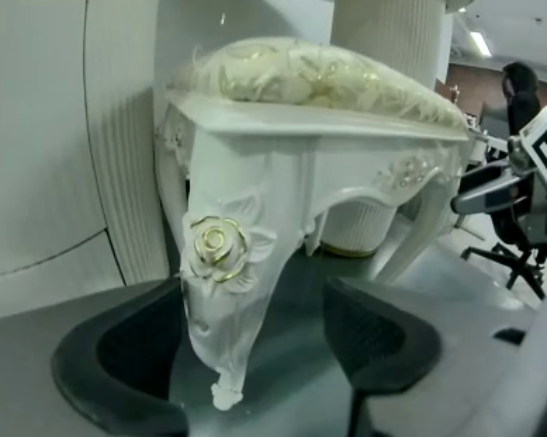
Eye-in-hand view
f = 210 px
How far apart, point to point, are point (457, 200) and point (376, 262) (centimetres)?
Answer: 39.9 centimeters.
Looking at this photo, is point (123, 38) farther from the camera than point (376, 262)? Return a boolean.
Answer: False
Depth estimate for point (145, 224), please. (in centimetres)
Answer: 30.3 centimeters.
